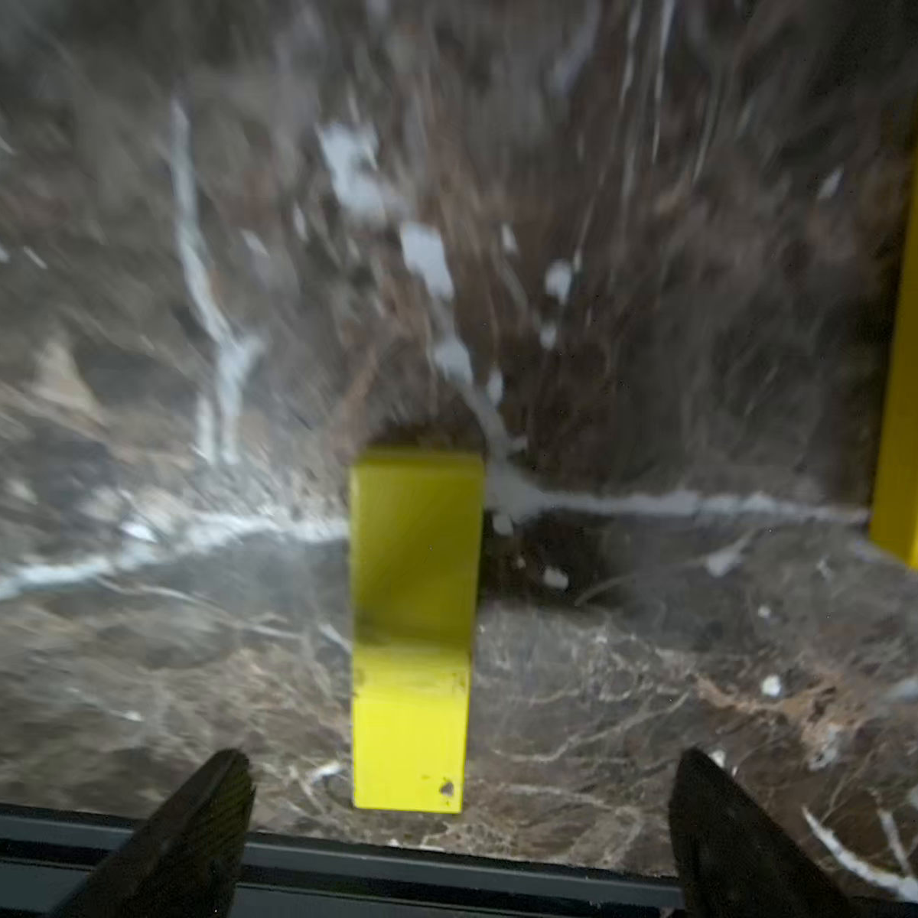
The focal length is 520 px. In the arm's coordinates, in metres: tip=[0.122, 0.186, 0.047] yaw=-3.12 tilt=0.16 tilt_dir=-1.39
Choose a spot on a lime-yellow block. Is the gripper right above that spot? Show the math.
Lime-yellow block: pixel (415, 626)
Going straight down, the gripper lands at: (463, 663)
Error right in the image ≈ -0.012 m
Error up in the image ≈ 0.009 m
Image right, in the arm's axes = (cos(yaw), sin(yaw)) = (cos(-3.12), sin(-3.12)) = (-1.000, -0.022)
Image up, in the arm's axes = (-sin(yaw), cos(yaw)) = (0.022, -1.000)
Move = error right × image right + error up × image up = -0.012 × (-1.000, -0.022) + 0.009 × (0.022, -1.000) = (0.012, -0.009) m
Target = tip + move = (0.122, 0.186) + (0.012, -0.009) = (0.134, 0.177) m
Distance to move = √(0.012² + (-0.009)²) = 0.015 m
Lined up (within 0.02 m)? 0.015 < 0.02, so yes
